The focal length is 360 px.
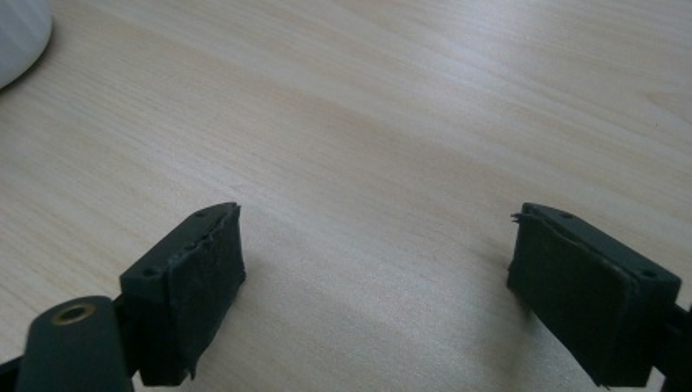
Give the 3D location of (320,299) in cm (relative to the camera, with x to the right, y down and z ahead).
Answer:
(-0.7, 3.0, 10.1)

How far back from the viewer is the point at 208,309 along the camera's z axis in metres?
0.071

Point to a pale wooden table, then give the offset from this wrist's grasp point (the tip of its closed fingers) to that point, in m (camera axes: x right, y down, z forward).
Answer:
[392,105], offset (0.009, -0.041, 0.025)

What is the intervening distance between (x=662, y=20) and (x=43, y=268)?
0.873 feet

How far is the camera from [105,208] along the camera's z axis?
0.374 ft

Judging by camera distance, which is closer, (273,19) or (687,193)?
(687,193)

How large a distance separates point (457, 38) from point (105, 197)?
0.153 m

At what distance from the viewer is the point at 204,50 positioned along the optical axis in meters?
0.153

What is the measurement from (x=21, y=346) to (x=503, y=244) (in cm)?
13.1

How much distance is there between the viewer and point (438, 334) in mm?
97

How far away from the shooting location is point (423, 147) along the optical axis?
0.418 ft

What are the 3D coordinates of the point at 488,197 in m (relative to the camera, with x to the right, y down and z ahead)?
(0.048, 0.000, 0.118)

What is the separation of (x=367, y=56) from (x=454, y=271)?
3.81 inches

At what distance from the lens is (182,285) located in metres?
0.061

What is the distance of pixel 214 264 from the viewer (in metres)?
0.073

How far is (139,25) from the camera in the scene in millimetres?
160

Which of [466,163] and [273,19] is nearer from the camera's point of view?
[466,163]

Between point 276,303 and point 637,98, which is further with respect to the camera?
point 637,98
